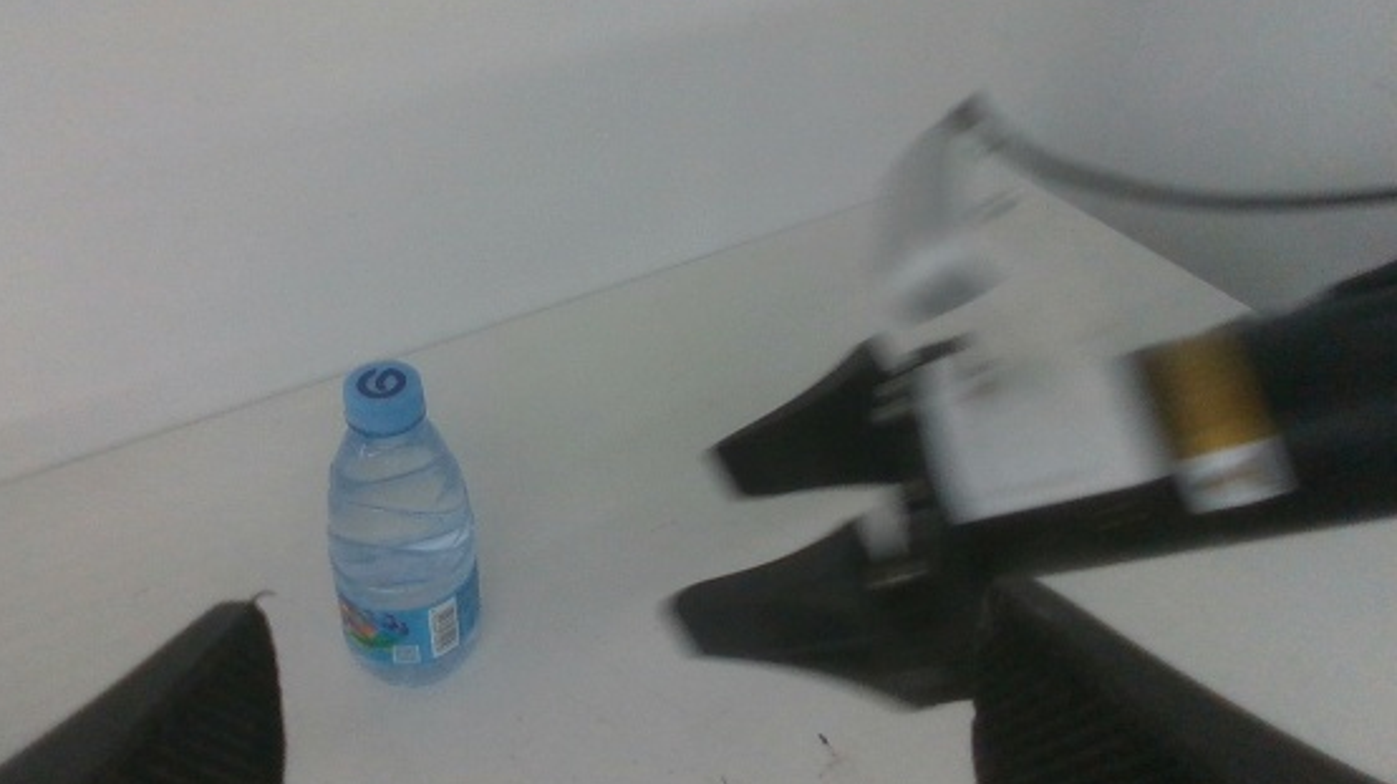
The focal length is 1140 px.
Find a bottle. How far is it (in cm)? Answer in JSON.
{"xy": [402, 545], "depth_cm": 47.4}
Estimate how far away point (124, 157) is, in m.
0.567
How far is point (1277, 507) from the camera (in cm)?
26.5
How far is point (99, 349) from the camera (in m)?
0.624
